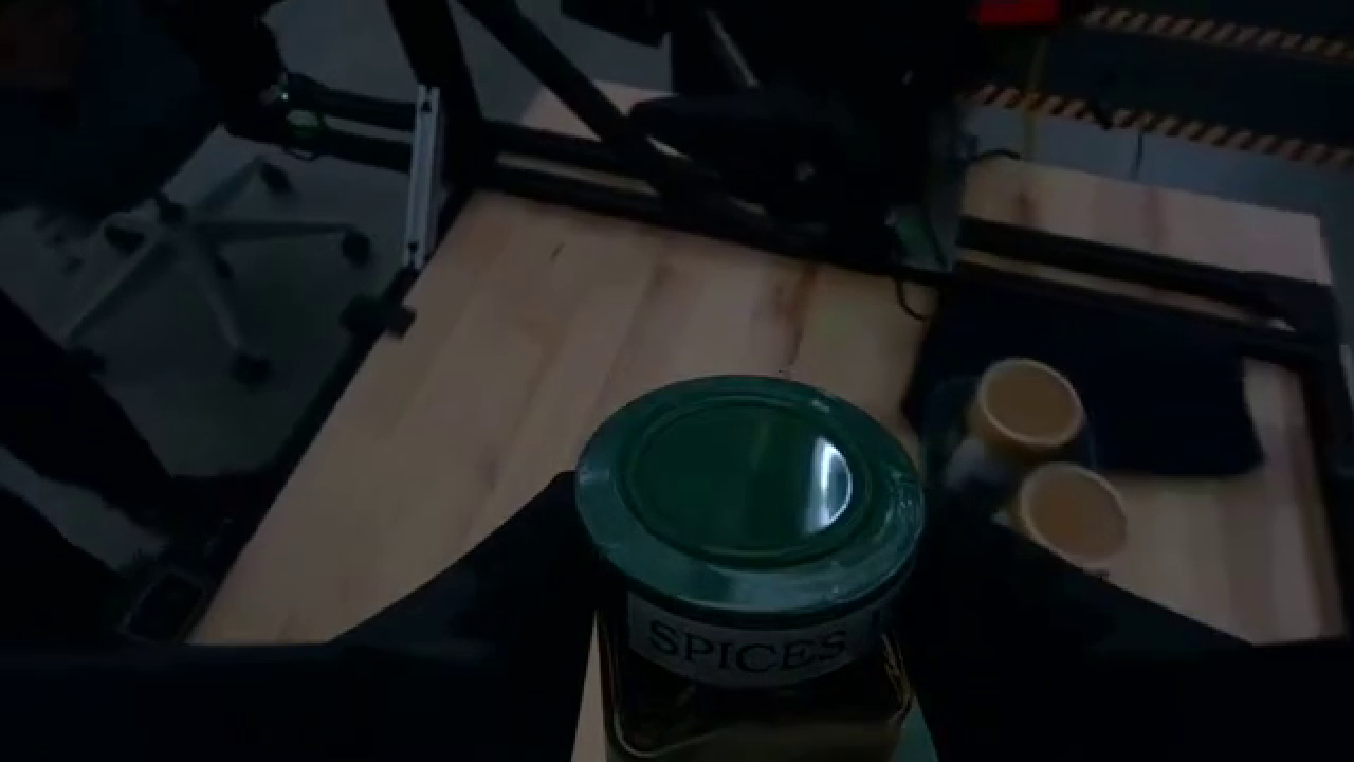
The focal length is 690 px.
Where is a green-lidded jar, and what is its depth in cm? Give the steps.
Pixel: (749, 490)
Endpoints: (733, 377), (779, 714)
Size in the image = √((779 - 733)² + (714 - 377)²) = 340 px
Actual size ≈ 4.4 cm
Distance = focal length · actual size / size in the image = 690 · 4.4 / 340 = 8.9 cm
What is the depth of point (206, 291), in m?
1.51
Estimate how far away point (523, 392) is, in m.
0.55
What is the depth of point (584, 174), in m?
0.67
